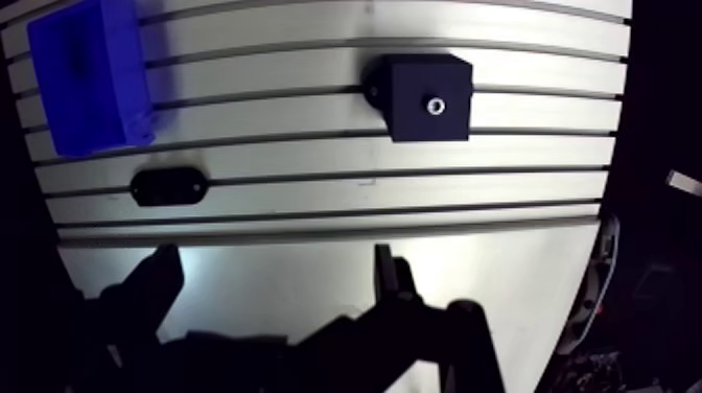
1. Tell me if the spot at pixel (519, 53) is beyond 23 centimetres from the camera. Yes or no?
yes
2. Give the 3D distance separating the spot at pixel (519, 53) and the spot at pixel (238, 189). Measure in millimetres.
360 millimetres
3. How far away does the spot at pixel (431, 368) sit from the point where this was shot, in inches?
24.6 inches
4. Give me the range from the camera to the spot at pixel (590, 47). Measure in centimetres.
38.4 centimetres
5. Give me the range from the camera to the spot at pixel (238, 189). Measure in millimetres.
464 millimetres
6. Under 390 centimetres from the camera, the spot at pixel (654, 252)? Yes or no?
yes
